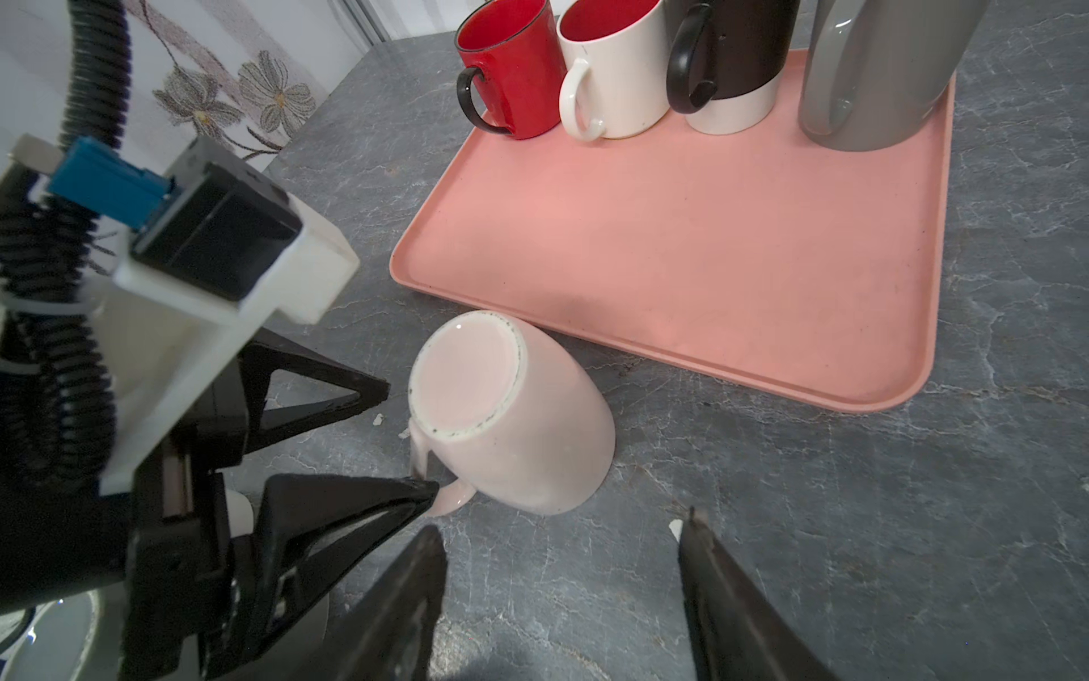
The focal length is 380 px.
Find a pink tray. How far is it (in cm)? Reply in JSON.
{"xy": [743, 256], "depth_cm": 24.9}
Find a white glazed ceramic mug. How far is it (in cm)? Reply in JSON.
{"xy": [512, 417], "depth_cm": 14.4}
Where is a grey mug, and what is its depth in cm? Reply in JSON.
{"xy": [886, 48], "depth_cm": 20.3}
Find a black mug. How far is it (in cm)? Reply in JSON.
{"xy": [731, 43], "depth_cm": 24.0}
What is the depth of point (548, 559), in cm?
20.7
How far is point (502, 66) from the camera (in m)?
0.318
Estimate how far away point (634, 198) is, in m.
0.302
